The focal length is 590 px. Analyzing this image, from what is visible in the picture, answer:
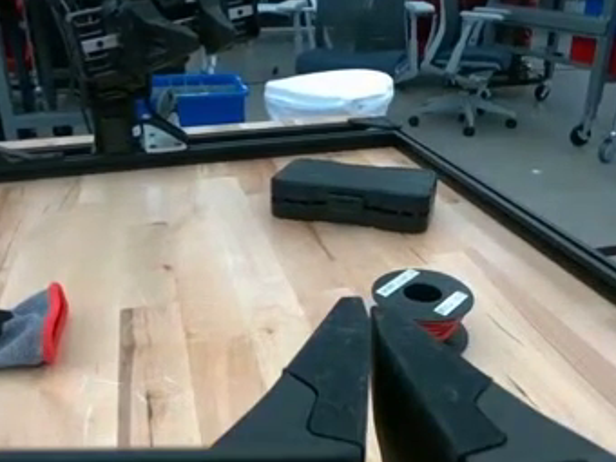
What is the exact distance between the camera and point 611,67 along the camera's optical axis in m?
3.265

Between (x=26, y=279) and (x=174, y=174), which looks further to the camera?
(x=174, y=174)

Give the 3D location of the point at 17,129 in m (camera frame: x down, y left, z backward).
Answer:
(-0.425, 1.219, -2.455)

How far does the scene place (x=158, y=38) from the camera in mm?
497

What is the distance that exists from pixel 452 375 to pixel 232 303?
380mm

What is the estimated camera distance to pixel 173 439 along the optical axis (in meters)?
0.322

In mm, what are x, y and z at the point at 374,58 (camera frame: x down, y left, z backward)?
(-858, -330, -2908)

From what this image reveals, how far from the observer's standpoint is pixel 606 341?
15.73 inches

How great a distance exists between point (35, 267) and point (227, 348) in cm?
21.5

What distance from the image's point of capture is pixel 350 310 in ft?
0.329

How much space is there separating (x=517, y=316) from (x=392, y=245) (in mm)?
140

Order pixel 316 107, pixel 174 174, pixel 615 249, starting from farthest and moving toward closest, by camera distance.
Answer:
pixel 615 249 → pixel 316 107 → pixel 174 174

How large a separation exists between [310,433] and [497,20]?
3.792 m

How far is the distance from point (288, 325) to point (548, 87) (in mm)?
4706

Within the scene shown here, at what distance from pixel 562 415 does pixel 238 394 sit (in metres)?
0.190

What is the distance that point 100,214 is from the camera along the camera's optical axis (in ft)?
1.979

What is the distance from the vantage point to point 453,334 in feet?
1.321

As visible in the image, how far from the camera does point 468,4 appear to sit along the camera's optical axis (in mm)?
3953

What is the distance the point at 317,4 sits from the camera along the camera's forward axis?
10.210ft

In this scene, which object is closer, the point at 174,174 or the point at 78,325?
the point at 78,325

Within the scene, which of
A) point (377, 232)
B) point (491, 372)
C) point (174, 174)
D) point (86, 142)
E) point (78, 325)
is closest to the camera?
point (491, 372)

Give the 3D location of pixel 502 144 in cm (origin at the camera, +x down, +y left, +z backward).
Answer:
(-50.9, -114.2, -340.9)

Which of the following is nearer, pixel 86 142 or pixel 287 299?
pixel 287 299
